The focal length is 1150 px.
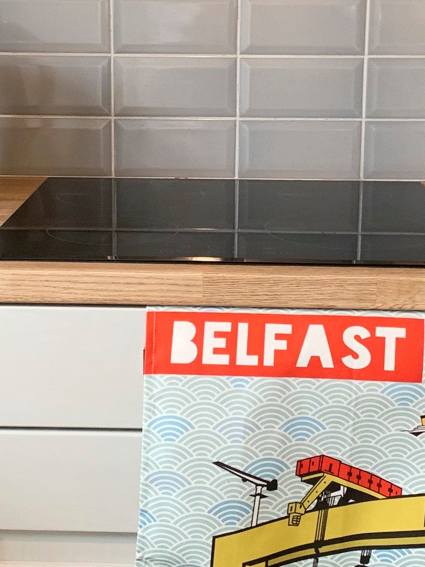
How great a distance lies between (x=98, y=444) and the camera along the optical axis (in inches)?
47.8

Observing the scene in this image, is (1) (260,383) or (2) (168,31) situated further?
(2) (168,31)

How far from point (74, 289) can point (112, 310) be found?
4cm

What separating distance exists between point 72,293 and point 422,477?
16.0 inches

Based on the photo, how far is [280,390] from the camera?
116 centimetres

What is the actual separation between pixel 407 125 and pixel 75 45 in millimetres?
516

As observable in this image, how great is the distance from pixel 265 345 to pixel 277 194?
1.74ft

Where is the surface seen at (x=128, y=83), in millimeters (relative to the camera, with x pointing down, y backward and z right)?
(-303, -1758, -128)

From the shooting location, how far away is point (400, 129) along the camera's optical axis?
175 cm

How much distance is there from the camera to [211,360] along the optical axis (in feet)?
3.81

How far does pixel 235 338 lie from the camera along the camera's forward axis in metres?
1.17

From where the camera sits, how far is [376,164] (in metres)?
1.76

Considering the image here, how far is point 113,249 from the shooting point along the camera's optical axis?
1266 mm

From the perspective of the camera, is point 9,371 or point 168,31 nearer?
point 9,371

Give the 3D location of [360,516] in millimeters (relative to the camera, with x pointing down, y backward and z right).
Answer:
(240, -1178, 153)

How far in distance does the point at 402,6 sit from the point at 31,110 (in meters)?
0.58

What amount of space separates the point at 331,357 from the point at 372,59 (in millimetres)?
715

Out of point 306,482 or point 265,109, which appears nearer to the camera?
point 306,482

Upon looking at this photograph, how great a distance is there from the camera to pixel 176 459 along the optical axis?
1176 mm

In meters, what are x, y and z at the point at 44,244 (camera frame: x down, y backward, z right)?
(-0.04, -1.29, -0.19)

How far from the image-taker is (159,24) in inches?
68.5
